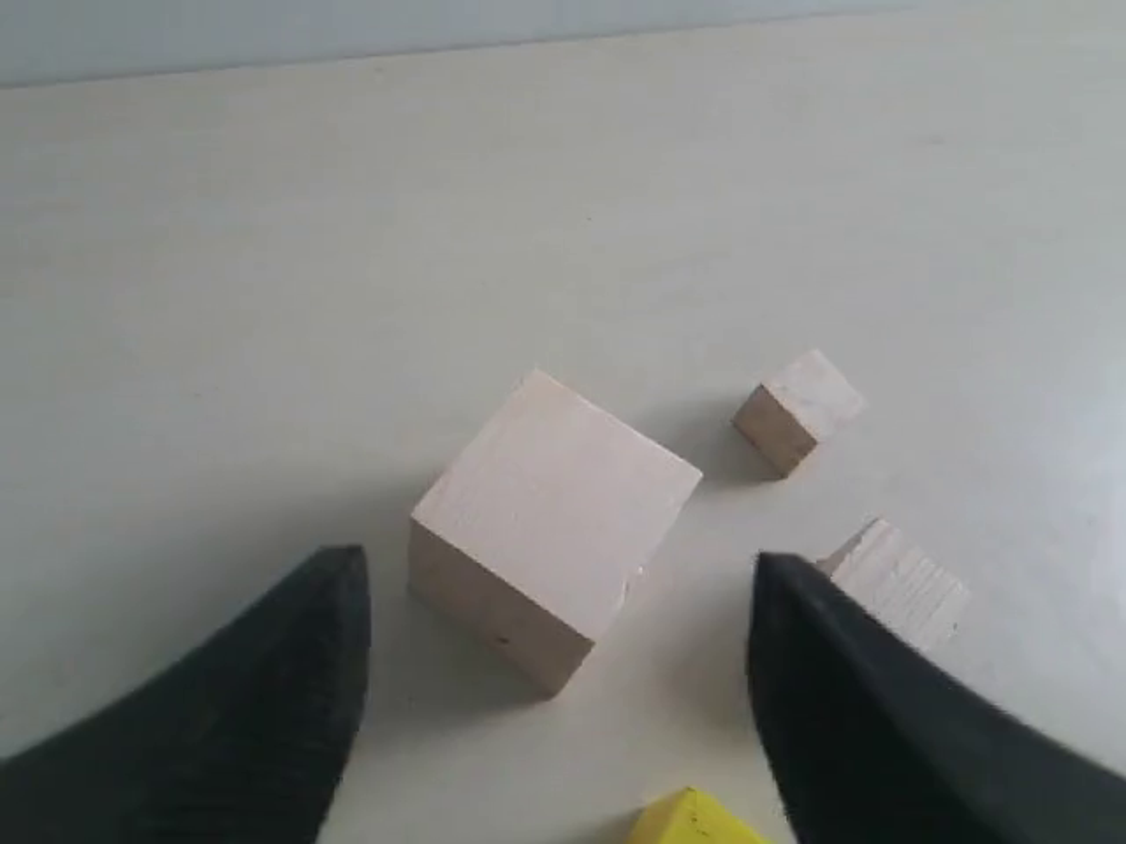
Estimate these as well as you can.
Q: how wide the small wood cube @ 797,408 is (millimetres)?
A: 53 millimetres
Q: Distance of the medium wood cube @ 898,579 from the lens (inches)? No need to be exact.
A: 14 inches
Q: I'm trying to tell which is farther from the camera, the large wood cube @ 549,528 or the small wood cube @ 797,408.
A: the small wood cube
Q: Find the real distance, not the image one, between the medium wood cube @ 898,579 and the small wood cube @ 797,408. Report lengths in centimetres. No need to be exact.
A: 9 centimetres
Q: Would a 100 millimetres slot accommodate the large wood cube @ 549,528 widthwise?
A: yes
